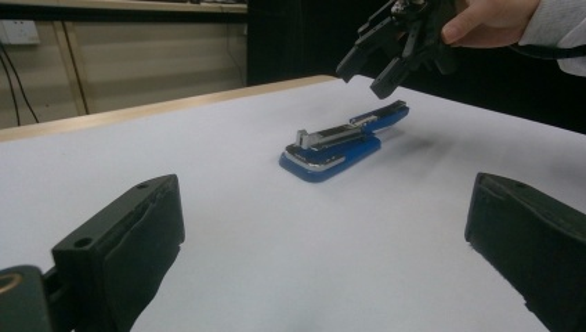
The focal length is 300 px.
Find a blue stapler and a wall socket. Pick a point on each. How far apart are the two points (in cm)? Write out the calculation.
Blue stapler: pixel (324, 151), depth ≈ 31.5 cm
Wall socket: pixel (18, 33), depth ≈ 90.2 cm
Difference across the image ≈ 94.3 cm
Depth difference = 90.2 - 31.5 = 58.7 cm
Total distance = √(difference across the image² + depth difference²) = √(94.3² + 58.7²) = 111.1 cm
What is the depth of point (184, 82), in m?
1.325
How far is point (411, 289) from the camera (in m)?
0.196
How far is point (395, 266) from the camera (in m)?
0.212
